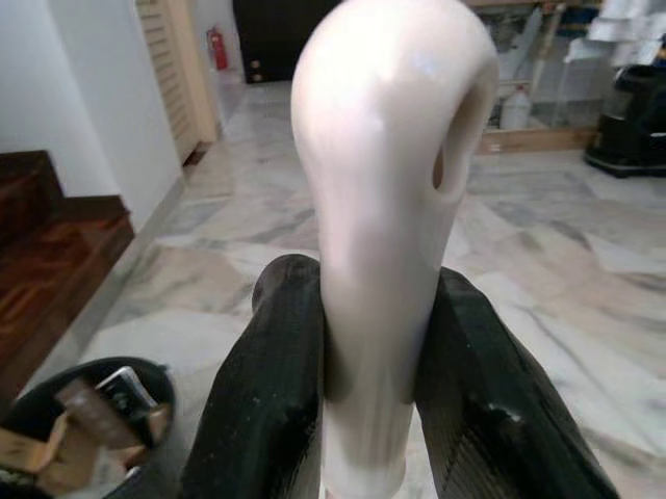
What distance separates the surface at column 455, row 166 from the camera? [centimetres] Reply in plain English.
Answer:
6.3 centimeters.
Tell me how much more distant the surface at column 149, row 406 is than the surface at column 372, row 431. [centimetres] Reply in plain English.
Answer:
The surface at column 149, row 406 is farther by 64.0 centimeters.
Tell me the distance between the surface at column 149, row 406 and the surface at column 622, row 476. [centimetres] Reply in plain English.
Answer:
approx 86.9 centimeters
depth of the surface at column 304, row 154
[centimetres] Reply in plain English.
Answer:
It's about 6.5 centimeters away.
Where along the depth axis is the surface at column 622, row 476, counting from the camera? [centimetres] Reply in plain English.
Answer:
It's 78.5 centimeters away.
